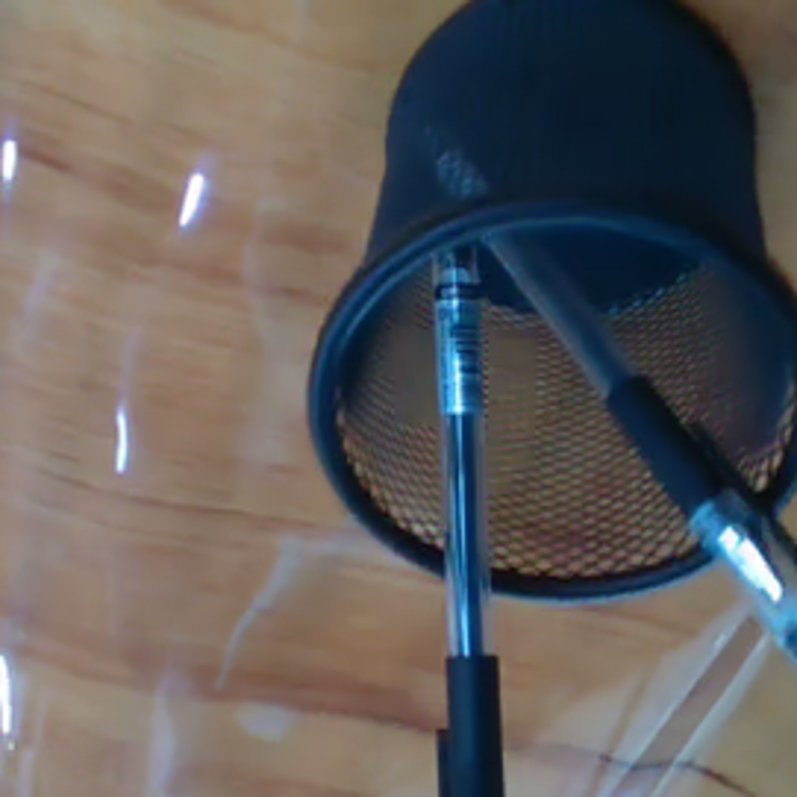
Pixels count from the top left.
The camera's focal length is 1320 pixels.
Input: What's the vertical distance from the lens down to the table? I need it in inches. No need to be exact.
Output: 11 inches
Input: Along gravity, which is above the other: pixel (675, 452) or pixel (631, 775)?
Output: Pixel (675, 452)
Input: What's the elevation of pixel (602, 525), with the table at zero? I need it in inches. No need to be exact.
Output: 3 inches
